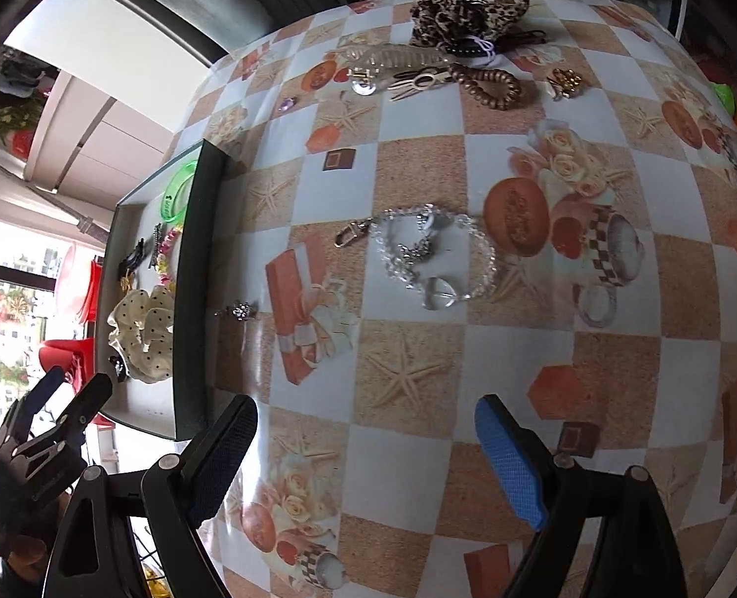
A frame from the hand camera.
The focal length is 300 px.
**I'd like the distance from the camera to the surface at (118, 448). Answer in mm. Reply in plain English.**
279 millimetres from the camera.

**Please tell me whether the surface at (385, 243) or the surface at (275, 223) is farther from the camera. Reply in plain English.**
The surface at (275, 223), by depth.

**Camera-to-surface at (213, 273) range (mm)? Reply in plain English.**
Looks like 242 millimetres.

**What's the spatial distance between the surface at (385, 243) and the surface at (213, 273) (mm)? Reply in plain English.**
Approximately 156 millimetres.

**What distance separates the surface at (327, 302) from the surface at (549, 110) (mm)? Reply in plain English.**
213 millimetres

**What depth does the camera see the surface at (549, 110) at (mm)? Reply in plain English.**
159 millimetres.

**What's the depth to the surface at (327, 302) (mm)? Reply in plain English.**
I'd estimate 194 millimetres.

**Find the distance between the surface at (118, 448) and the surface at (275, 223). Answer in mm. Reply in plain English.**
I get 390 millimetres.

